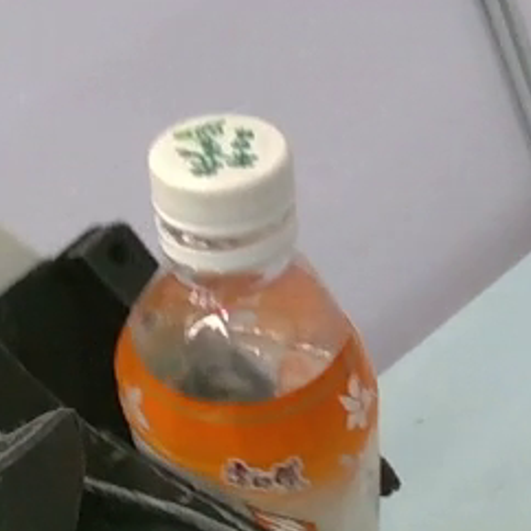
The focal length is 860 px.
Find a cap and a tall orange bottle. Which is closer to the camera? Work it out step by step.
Cap: pixel (222, 167), depth ~ 17.4 cm
Tall orange bottle: pixel (246, 380), depth ~ 19.4 cm
Comparison: 17.4 < 19.4
Closer: cap
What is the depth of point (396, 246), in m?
1.00
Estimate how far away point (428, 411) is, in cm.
88.9
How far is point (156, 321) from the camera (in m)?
0.20
